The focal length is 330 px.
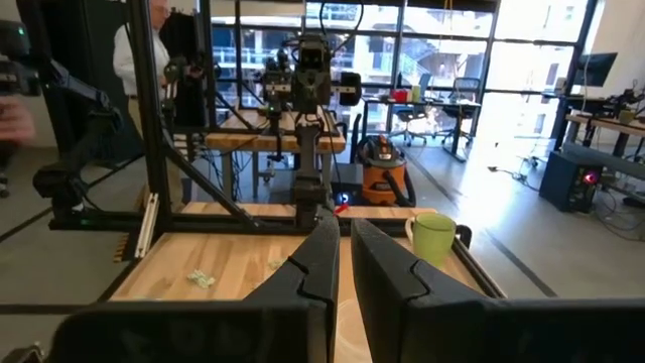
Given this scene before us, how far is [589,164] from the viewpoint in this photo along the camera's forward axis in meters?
2.896

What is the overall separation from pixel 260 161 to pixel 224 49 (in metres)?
1.838

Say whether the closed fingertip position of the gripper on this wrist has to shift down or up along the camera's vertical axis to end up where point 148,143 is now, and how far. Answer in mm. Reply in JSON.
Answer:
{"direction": "up", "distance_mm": 100}

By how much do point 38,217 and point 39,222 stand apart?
98mm

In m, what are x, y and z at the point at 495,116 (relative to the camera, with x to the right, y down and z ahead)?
(2.421, -0.880, 4.509)

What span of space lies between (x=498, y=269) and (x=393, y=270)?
96.14 inches

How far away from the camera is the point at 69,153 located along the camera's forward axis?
2.561 feet

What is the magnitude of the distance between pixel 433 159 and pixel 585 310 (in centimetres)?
477.2

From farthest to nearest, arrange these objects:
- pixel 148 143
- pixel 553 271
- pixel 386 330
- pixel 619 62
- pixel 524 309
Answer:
pixel 619 62 > pixel 553 271 > pixel 148 143 > pixel 386 330 > pixel 524 309

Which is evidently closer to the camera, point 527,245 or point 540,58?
point 527,245

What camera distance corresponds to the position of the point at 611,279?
6.865ft

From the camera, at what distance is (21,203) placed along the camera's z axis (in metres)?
2.739

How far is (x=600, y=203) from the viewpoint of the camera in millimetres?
3112

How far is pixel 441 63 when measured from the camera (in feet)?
14.186

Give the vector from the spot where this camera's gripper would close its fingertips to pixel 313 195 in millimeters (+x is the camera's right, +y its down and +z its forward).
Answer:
(-26, 18, 697)

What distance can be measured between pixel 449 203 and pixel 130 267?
2.971m

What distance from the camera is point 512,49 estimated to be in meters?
4.228

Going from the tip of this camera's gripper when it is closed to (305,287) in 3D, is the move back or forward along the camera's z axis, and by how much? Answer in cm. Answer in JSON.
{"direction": "back", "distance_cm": 4.7}

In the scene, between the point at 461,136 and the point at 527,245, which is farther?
the point at 461,136

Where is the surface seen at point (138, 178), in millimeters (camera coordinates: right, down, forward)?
(-1832, -11, 3289)

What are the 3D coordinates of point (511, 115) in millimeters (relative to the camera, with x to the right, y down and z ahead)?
(2628, -888, 4475)

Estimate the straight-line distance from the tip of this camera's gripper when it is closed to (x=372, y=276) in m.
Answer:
0.028

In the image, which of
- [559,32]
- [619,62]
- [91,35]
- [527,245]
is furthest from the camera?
[559,32]

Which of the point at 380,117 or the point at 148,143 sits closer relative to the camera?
the point at 148,143

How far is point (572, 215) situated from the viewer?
300.7 centimetres

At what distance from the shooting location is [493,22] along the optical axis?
162.86 inches

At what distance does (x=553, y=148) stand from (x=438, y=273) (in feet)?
14.712
